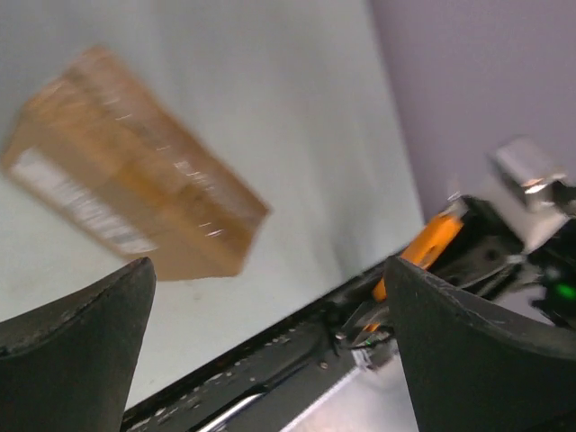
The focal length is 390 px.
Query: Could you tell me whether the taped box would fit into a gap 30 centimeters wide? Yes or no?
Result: Yes
